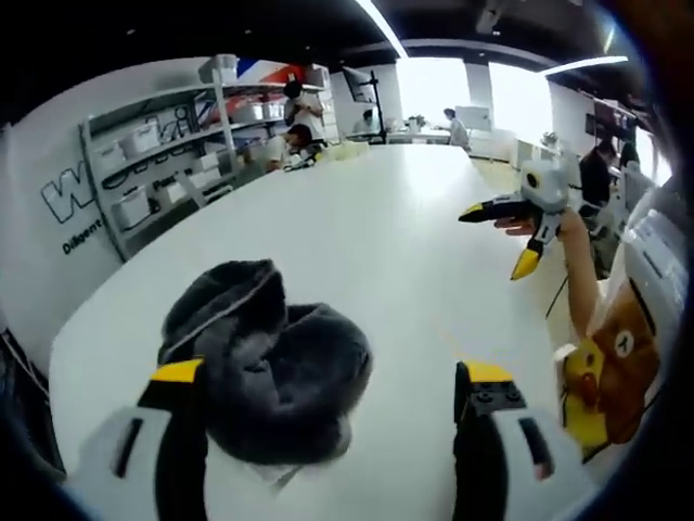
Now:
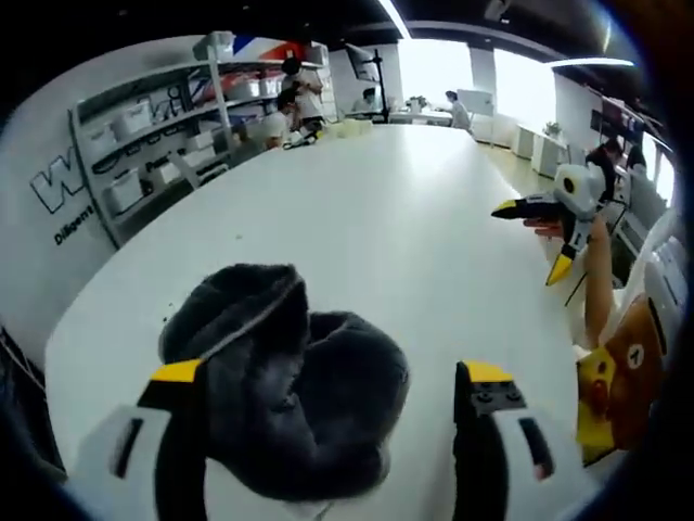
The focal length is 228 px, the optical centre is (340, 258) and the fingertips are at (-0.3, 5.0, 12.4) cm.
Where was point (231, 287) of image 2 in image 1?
[225, 279]
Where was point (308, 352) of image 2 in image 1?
[283, 333]
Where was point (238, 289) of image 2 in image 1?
[229, 281]
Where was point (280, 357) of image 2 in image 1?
[258, 333]
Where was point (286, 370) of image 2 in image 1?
[262, 342]
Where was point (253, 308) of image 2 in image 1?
[239, 293]
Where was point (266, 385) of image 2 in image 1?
[243, 351]
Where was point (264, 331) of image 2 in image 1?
[246, 311]
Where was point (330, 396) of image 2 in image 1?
[297, 367]
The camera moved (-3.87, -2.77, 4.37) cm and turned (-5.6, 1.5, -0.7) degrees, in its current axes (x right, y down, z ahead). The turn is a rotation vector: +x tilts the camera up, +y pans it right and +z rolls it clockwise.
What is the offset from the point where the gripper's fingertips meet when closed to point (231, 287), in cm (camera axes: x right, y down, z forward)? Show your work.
Match in image 1: (225, 279)
Lens distortion: small
Corrected for the turn = (225, 279) rotated by (5.6, -1.5, 0.7) degrees = (218, 255)
Parallax in y = 255 - 287 = -32 px
Pixels from centre = 255 - 258 = -3 px
Depth = (focal length · move down - pixels from centre · move ahead) / parallax = (228 · (-2.77) - (-3) · 4.37) / (-32) = (-631.56 - (-13.11)) / (-32) = -618.45 / (-32) = 19.3 cm
Right of the camera ≈ -10.1 cm
Down from the camera ≈ 2.6 cm
Offset = (right, down, depth) - fingertips = (-10.1, 2.6, 19.3) - (-0.3, 5.0, 12.4) = (-9.8, -2.4, 6.9) cm
Between the fingers? no
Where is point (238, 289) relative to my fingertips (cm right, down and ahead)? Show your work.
Match in image 1: (229, 281)
Lens distortion: small
Corrected for the turn = (229, 281) rotated by (5.6, -1.5, 0.7) degrees = (222, 257)
Parallax in y = 257 - 289 = -32 px
Pixels from centre = 257 - 258 = -1 px
Depth = (focal length · move down - pixels from centre · move ahead) / parallax = (228 · (-2.77) - (-1) · 4.37) / (-32) = (-631.56 - (-4.37)) / (-32) = -627.19 / (-32) = 19.6 cm
Right of the camera ≈ -9.5 cm
Down from the camera ≈ 2.9 cm
Offset = (right, down, depth) - fingertips = (-9.5, 2.9, 19.6) - (-0.3, 5.0, 12.4) = (-9.2, -2.1, 7.2) cm
Between the fingers? no
